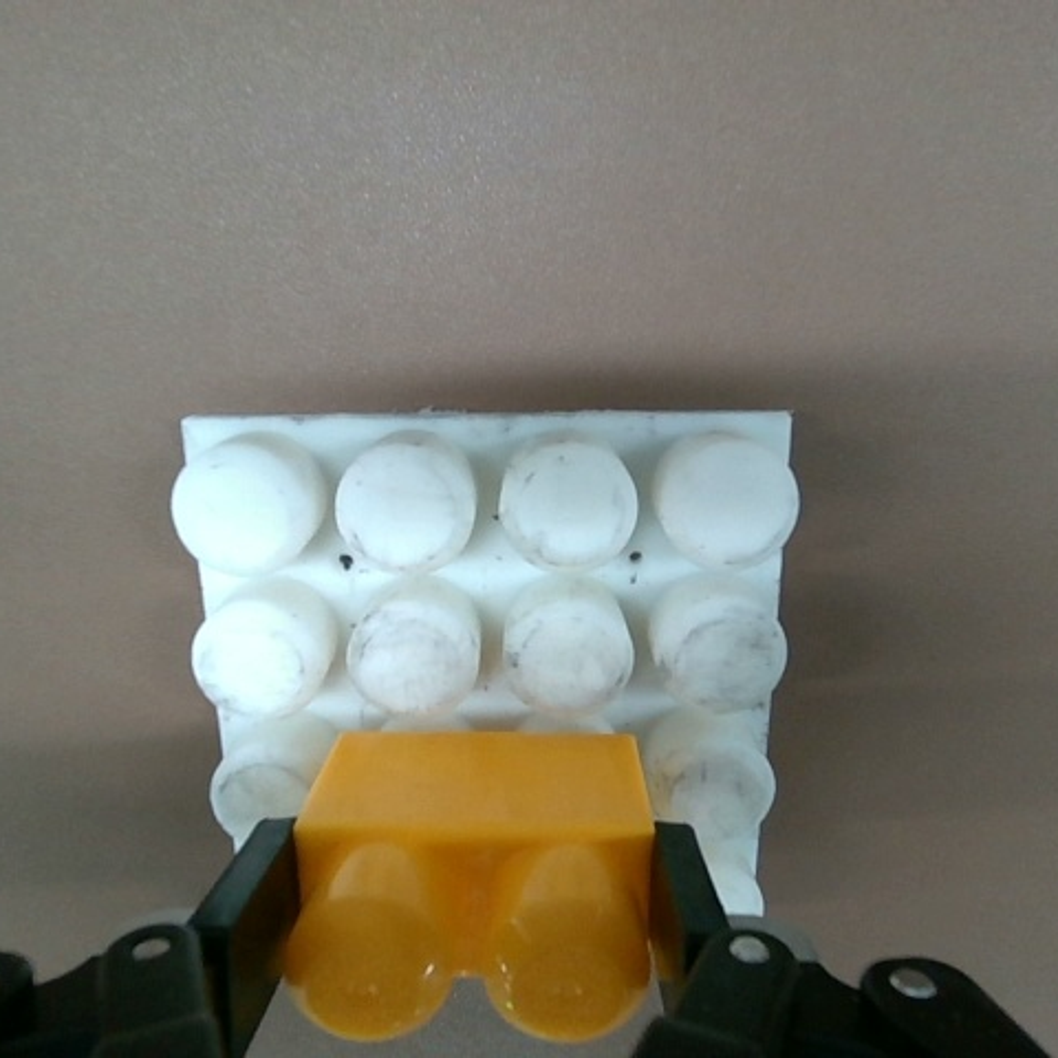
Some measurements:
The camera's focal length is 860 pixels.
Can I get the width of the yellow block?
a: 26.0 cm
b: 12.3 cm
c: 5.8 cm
c: 5.8 cm
